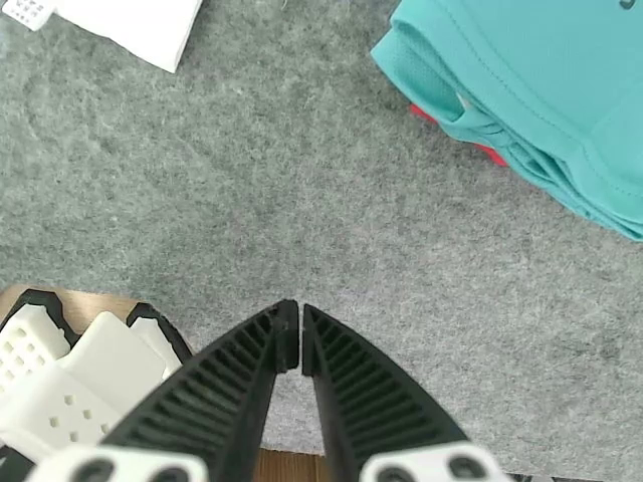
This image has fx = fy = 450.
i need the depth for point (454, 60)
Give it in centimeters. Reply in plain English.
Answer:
Estimated at 15.7 cm.
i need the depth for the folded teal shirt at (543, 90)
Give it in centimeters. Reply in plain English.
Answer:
Estimated at 16.8 cm.
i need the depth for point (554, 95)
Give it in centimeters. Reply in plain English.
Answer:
Estimated at 16.9 cm.
